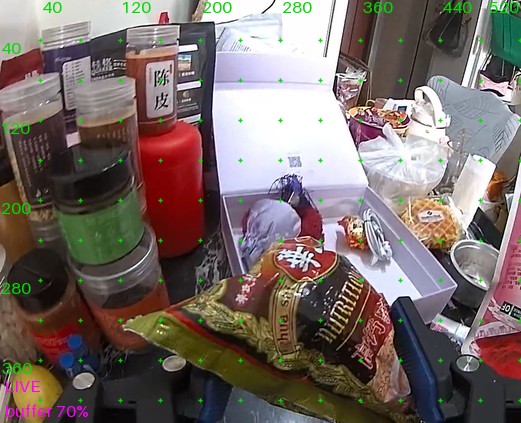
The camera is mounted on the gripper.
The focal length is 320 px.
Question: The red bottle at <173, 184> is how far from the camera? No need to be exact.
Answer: 35 centimetres

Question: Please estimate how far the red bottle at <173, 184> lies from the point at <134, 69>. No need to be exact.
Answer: 13 centimetres

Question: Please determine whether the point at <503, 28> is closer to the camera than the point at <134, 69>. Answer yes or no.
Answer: no

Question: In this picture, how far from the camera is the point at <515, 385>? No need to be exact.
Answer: 6 centimetres

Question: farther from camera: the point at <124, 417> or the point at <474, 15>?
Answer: the point at <474, 15>

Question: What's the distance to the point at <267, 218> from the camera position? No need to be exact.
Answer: 36 centimetres

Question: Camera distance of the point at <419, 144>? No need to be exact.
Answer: 48 centimetres

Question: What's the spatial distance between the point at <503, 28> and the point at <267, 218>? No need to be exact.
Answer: 198 centimetres

